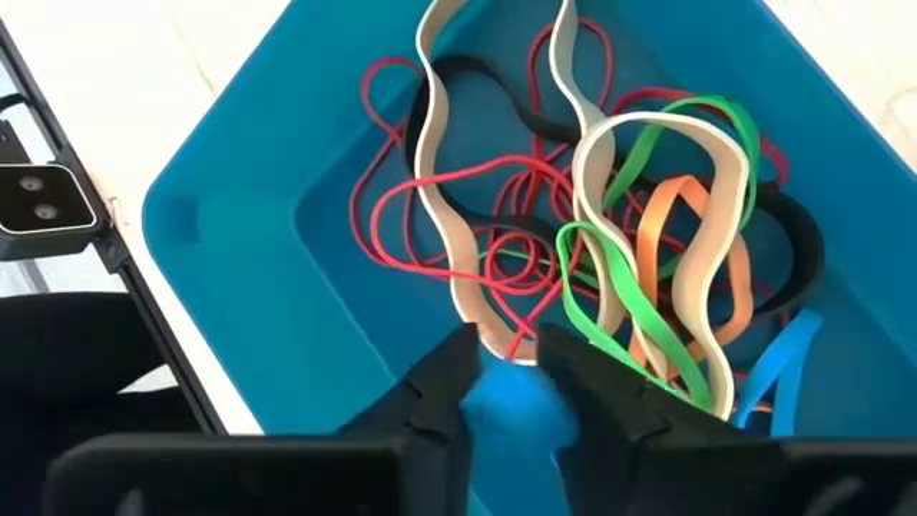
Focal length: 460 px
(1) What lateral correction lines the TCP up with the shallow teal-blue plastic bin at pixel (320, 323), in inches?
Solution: left 2.8in
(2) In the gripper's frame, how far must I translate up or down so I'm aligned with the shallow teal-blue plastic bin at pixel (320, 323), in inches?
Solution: down 1.6in
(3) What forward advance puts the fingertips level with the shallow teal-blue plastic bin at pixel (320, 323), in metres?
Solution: 0.084m
